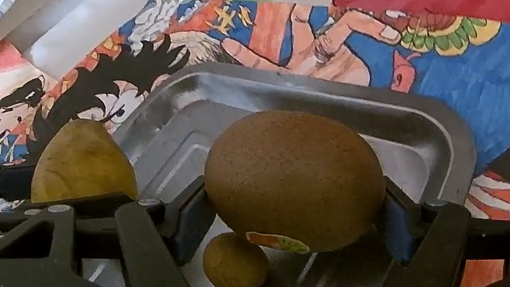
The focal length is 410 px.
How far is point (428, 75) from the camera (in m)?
0.198
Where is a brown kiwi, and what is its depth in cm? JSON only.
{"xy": [287, 176], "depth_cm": 11.2}
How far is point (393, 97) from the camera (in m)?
0.195
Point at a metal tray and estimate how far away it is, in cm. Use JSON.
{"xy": [421, 142], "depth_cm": 17.9}
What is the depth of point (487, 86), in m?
0.178
